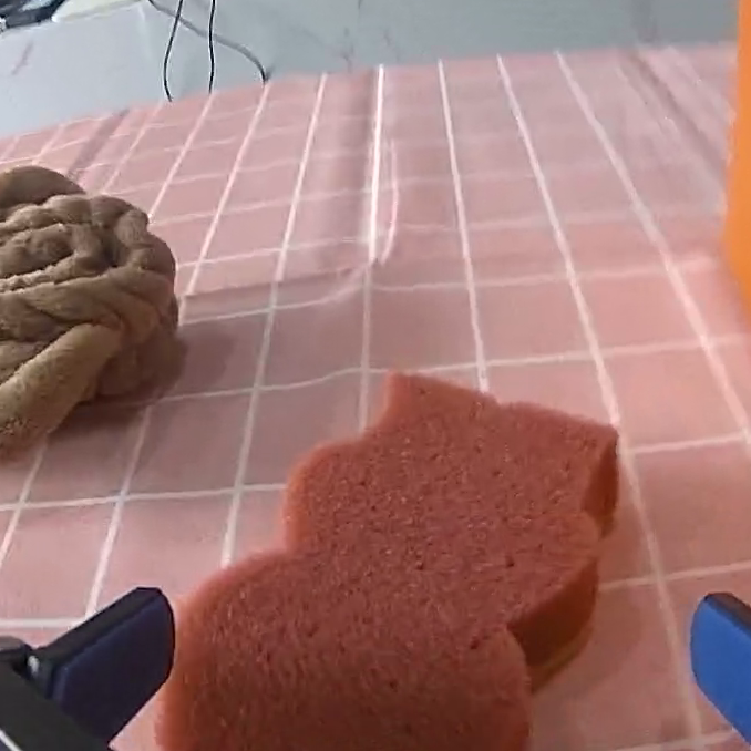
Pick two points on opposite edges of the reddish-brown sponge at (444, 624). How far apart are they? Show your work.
Physical size ≈ 7.7 cm
Endpoints: (226, 569), (571, 657)
Size in the image = √((571 - 226)² + (657 - 569)²) = 356 px
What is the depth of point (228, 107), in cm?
49.4
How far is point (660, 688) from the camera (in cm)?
17.8
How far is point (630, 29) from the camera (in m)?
1.383
